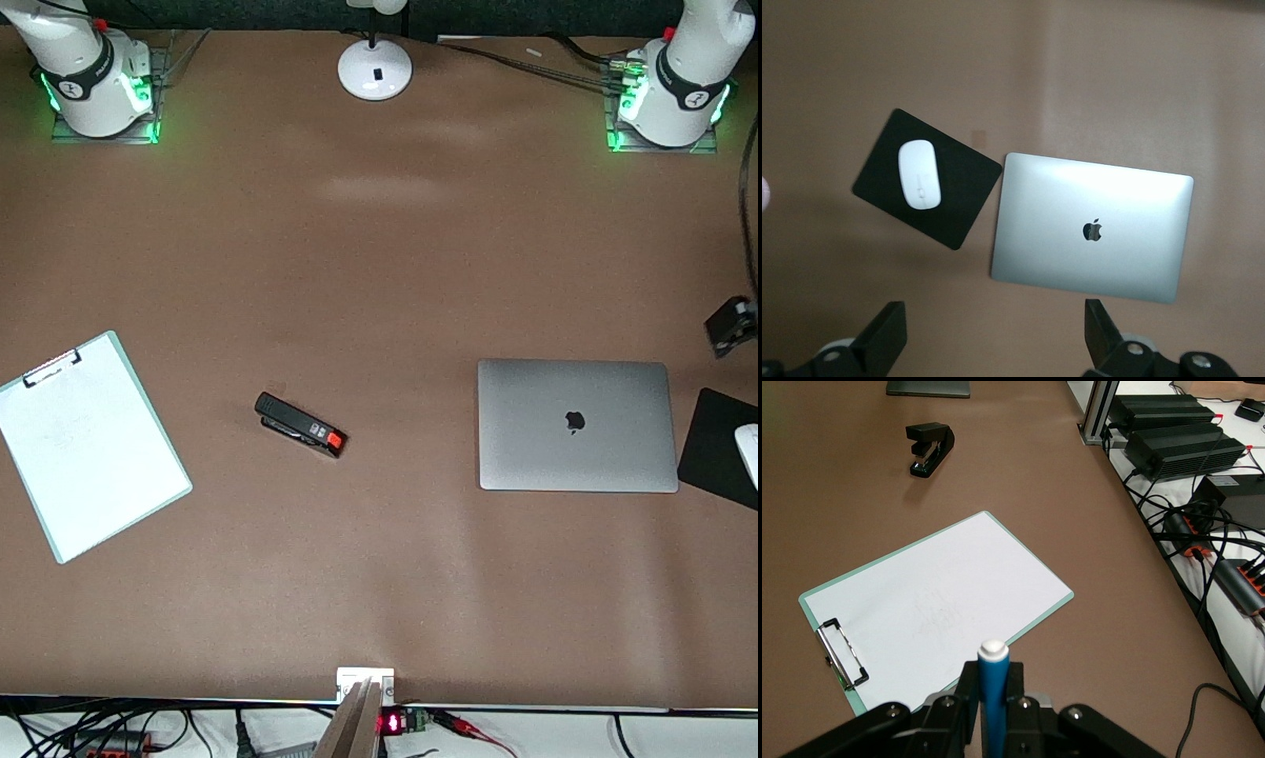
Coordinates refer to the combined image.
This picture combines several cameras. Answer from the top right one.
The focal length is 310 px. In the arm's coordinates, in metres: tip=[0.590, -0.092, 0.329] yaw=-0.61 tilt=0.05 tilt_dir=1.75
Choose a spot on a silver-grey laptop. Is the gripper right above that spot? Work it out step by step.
Silver-grey laptop: pixel (1092, 227)
Going straight down, the gripper lands at: (1017, 219)
Gap right in the image ≈ 0.121 m
Gap up in the image ≈ -0.016 m
Image right, in the arm's axes = (cos(yaw), sin(yaw)) = (cos(-0.61), sin(-0.61)) = (0.820, -0.573)
Image up, in the arm's axes = (-sin(yaw), cos(yaw)) = (0.573, 0.820)
Move = gap right × image right + gap up × image up = 0.121 × (0.820, -0.573) + (-0.016) × (0.573, 0.820) = (0.090, -0.082) m
New position = tip + move = (0.590, -0.092) + (0.090, -0.082) = (0.680, -0.174) m
Distance to move = √(0.090² + (-0.082)²) = 0.122 m
Lined up (within 0.02 m)? 0.122 ≥ 0.02, so no
